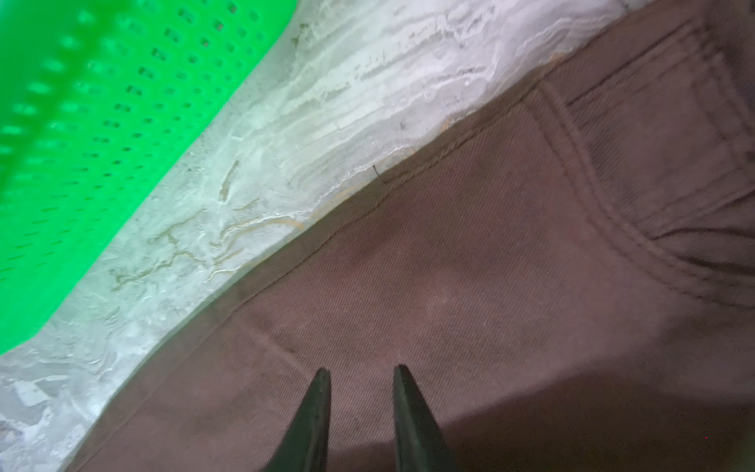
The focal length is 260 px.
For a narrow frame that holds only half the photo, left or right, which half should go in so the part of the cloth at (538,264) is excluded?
left
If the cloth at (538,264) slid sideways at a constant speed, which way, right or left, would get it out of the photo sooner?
right
